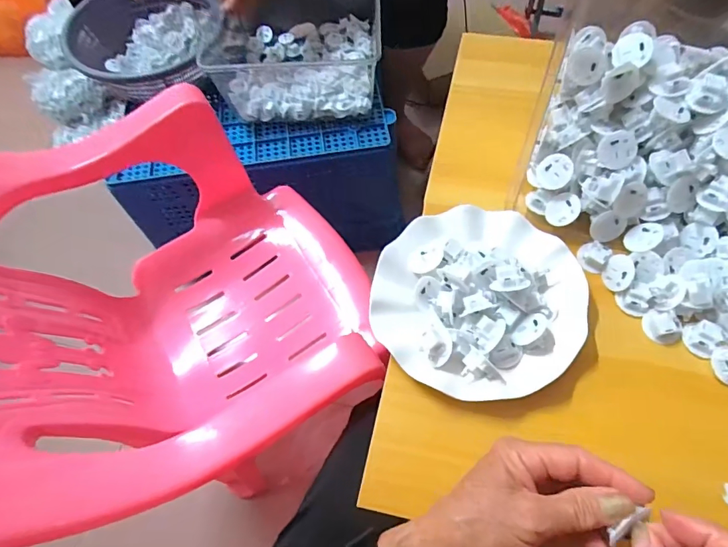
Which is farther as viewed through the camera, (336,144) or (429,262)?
(336,144)

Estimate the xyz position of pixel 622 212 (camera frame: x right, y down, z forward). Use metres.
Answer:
(0.236, -0.055, 0.398)

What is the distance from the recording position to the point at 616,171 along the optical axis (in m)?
0.41

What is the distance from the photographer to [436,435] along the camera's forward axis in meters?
0.35

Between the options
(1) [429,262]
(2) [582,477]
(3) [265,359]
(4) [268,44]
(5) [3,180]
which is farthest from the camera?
(4) [268,44]

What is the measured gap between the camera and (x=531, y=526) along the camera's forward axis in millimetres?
242

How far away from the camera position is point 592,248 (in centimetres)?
41.1

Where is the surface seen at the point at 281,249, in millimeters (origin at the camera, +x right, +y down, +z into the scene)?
(-133, -37, 730)

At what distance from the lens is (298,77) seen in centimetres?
90.3

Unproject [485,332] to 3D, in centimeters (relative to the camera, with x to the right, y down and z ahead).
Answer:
(9.8, 4.8, 34.9)

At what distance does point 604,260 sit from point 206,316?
1.862 ft

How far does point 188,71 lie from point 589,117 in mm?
765

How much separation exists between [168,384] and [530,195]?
52.8 centimetres

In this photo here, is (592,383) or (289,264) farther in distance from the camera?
(289,264)

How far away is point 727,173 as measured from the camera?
1.221ft

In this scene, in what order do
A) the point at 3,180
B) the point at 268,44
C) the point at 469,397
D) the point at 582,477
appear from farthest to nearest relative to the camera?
the point at 268,44
the point at 3,180
the point at 469,397
the point at 582,477

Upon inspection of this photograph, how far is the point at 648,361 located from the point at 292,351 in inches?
19.27

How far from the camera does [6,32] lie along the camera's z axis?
1.38 m

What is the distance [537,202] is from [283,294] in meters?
0.43

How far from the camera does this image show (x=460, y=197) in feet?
1.55

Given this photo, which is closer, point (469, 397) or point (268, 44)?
point (469, 397)

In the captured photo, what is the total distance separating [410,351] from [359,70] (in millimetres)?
665

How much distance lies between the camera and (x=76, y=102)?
1.17 metres
